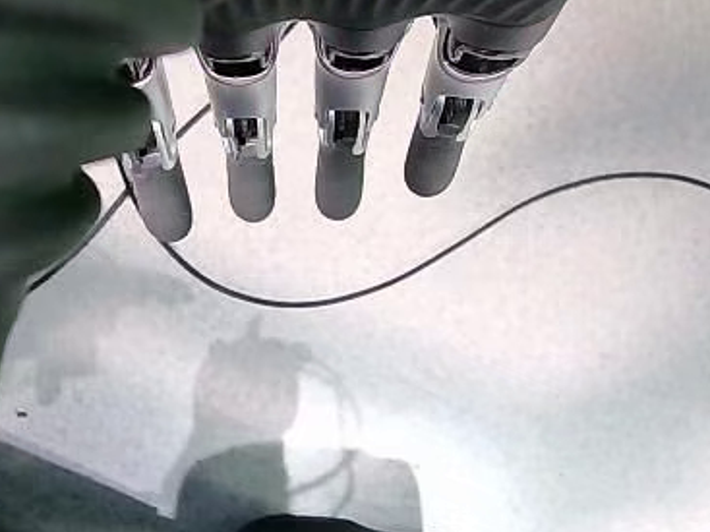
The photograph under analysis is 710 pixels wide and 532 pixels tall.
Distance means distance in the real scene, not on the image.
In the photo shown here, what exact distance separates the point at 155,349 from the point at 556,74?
15.84 inches

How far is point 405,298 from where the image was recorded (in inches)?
19.37

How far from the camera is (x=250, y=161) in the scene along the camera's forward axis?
0.151 meters

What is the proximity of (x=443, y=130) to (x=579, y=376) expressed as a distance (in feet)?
1.299

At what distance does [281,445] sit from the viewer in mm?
445

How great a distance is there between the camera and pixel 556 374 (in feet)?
1.624

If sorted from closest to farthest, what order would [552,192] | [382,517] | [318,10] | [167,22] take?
1. [167,22]
2. [318,10]
3. [382,517]
4. [552,192]

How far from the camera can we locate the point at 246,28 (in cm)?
8.6

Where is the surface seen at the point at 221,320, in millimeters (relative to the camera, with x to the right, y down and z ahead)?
(-105, 41, 466)

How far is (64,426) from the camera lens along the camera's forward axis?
1.390ft

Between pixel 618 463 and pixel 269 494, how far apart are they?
10.56 inches

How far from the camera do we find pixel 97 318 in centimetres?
45.2

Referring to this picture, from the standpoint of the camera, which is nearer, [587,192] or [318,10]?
[318,10]

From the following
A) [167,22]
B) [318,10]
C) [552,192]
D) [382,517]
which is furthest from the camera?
[552,192]

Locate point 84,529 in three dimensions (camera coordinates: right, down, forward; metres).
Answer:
(-0.197, 0.190, 0.408)

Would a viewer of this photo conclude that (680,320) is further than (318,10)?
Yes

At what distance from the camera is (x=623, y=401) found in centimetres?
49.7

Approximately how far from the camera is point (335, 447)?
451mm

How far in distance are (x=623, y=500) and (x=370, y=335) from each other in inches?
9.01

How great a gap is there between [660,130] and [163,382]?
0.458 meters

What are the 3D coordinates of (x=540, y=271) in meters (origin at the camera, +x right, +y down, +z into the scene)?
(0.146, 0.006, 0.516)

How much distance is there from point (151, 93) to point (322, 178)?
0.202 ft

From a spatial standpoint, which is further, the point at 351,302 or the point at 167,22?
the point at 351,302
